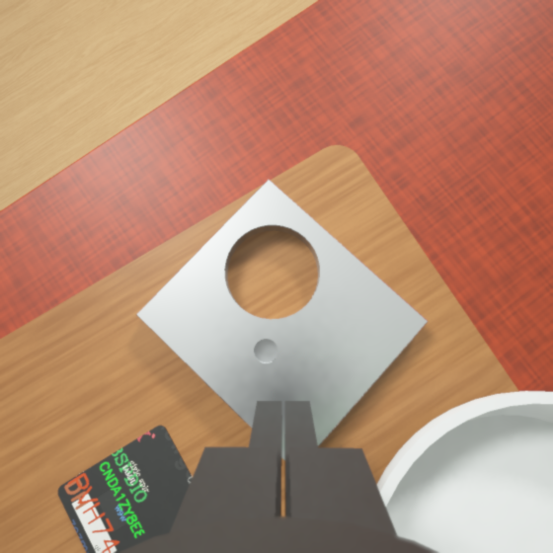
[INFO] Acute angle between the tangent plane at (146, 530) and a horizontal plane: 0°
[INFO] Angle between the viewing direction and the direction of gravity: 8°
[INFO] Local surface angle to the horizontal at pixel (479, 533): 0°
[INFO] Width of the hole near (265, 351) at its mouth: 1.1 cm
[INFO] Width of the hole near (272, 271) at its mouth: 4.3 cm
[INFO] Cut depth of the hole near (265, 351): 0.4 cm
